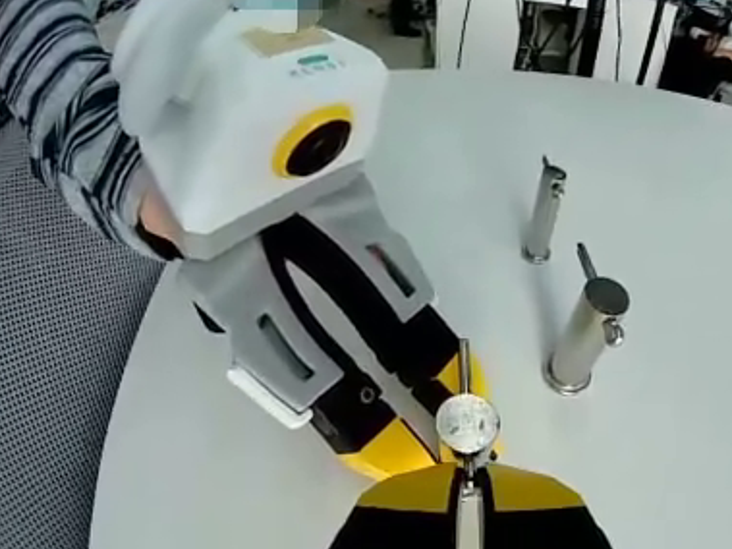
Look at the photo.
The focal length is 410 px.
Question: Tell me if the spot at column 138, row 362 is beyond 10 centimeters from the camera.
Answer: Yes

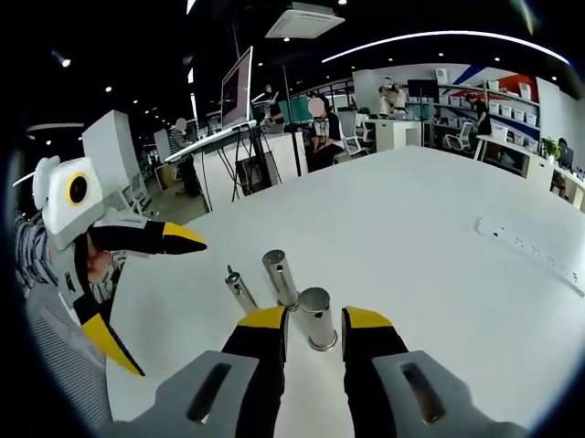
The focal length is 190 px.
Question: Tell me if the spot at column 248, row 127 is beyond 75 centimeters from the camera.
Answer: No

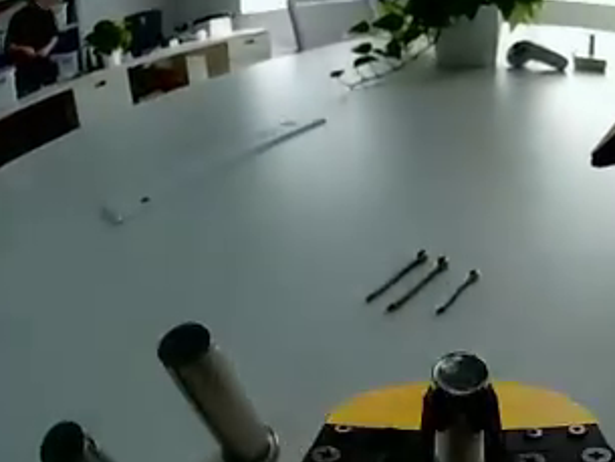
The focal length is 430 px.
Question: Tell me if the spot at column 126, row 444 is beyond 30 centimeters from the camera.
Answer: No

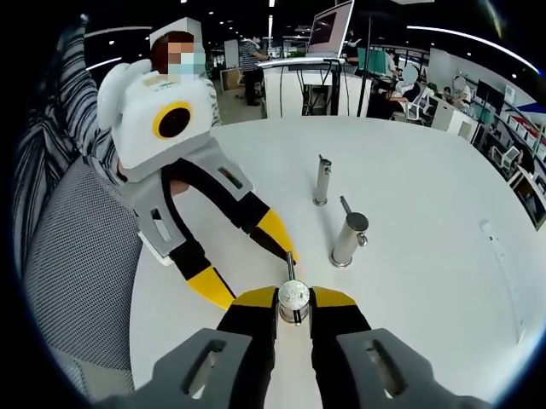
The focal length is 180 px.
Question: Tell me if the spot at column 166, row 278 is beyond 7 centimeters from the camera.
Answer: Yes

